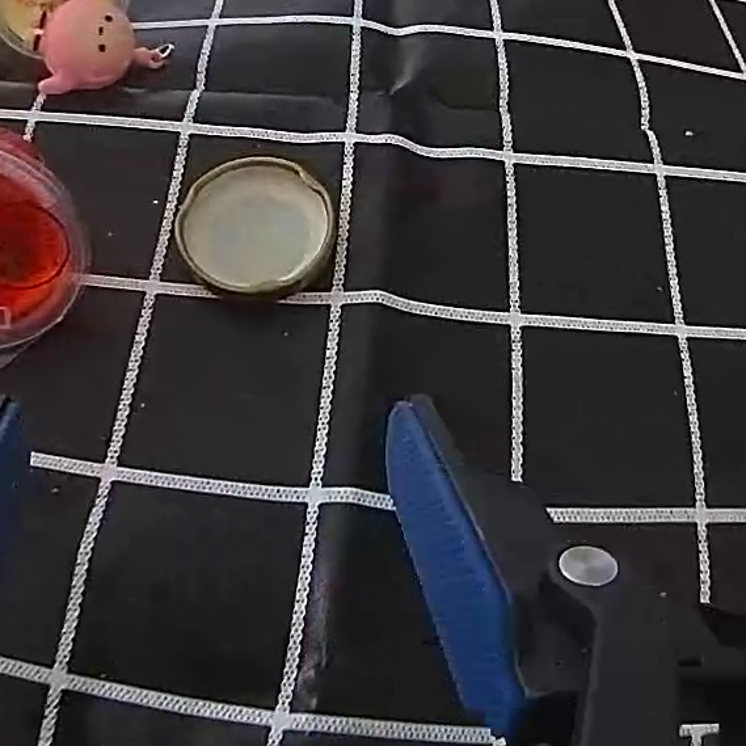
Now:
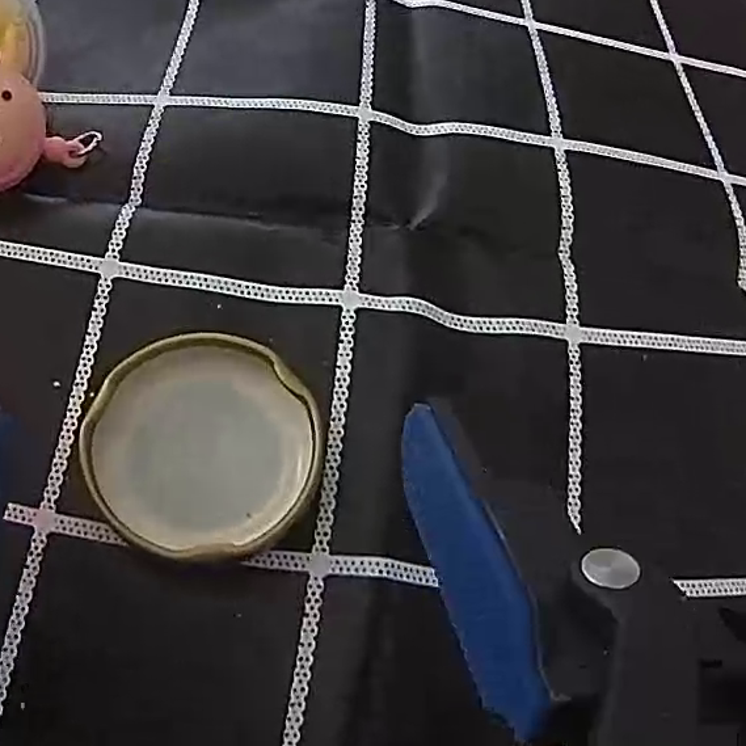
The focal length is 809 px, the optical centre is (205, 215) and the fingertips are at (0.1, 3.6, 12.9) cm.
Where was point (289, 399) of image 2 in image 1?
[311, 194]
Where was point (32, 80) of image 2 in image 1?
[123, 9]
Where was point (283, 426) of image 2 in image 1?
[308, 210]
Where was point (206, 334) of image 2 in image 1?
[255, 158]
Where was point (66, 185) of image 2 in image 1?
[148, 81]
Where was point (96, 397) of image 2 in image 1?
[184, 202]
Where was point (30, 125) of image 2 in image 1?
[126, 38]
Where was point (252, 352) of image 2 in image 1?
[285, 167]
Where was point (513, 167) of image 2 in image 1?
[467, 52]
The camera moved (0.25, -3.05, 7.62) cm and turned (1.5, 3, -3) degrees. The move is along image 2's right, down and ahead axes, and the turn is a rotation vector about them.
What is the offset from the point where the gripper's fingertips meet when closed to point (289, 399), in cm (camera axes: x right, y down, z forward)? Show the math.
In image 1: (311, 194)
Lens distortion: small
With the camera's turn undone = (311, 194) rotated by (-1.5, -3, 3) degrees = (269, 220)
Disparity in y = 220 − 399 = -179 px
Pixels from centre = 220 − 215 = 5 px
Depth = (focal length × move down − pixels from centre × move ahead) / disparity = (809 × (-3.05) − 5 × 7.62) / (-179) = (-2467.45 − 38.1) / (-179) = -2505.55 / (-179) = 14.0 cm
Right of the camera = (x − centre x) × depth / focal length = (289 − 205) × 14.0 / 809 = 1.5 cm
Down from the camera = (y − centre y) × depth / focal length = (399 − 215) × 14.0 / 809 = 3.2 cm
From the fingertips = (right, down, depth) − fingertips = (1.5, 3.2, 14.0) − (0.1, 3.6, 12.9) = (1.4, -0.4, 1.1) cm
Between the fingers? maybe
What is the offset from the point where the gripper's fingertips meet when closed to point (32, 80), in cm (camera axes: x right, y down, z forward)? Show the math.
In image 1: (123, 9)
Lens distortion: small
With the camera's turn undone = (123, 9) rotated by (-1.5, -3, 3) degrees = (91, 25)
Disparity in x = 91 − 32 = 59 px
Pixels from centre = 91 − 205 = -114 px
Depth = (focal length × move right − pixels from centre × move ahead) / disparity = (809 × 0.25 − (-114) × 7.62) / 59 = (202.25 − (-868.68)) / 59 = 1070.93 / 59 = 18.2 cm
Right of the camera ≈ -4.0 cm
Down from the camera ≈ -3.1 cm
From the fingertips = (right, down, depth) − fingertips = (-4.0, -3.1, 18.2) − (0.1, 3.6, 12.9) = (-4.1, -6.7, 5.3) cm
Between the fingers? no
